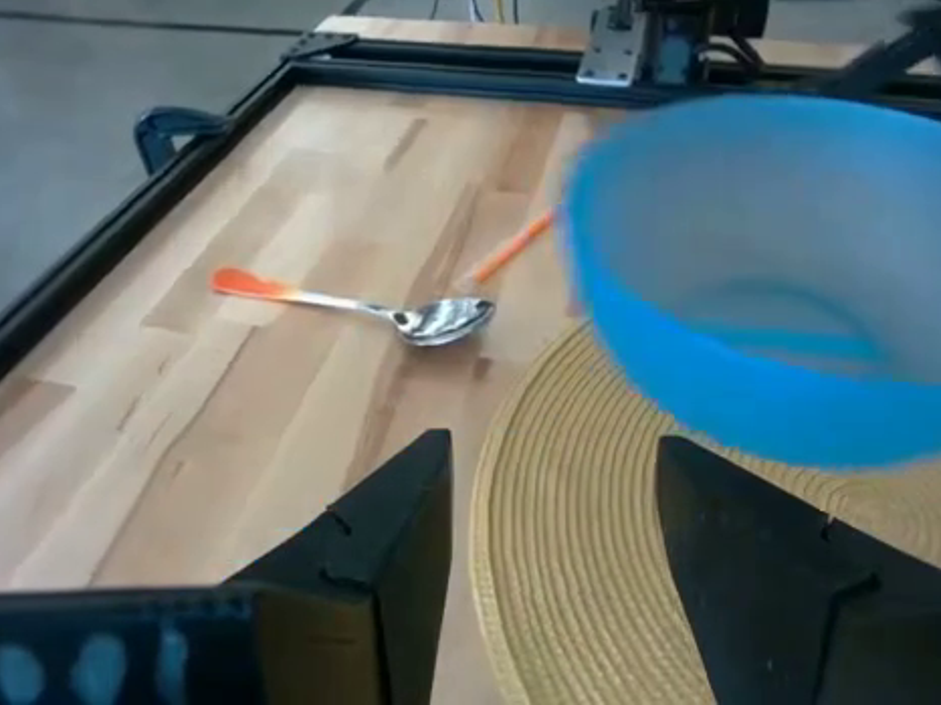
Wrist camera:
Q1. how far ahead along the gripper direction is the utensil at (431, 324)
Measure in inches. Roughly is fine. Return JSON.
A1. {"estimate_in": 11}

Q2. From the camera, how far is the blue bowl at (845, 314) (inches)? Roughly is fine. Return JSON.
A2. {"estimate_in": 11}

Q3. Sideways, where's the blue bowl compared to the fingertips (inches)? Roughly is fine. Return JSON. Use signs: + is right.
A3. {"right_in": 5}

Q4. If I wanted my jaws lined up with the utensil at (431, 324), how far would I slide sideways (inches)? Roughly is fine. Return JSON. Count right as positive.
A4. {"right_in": -2}

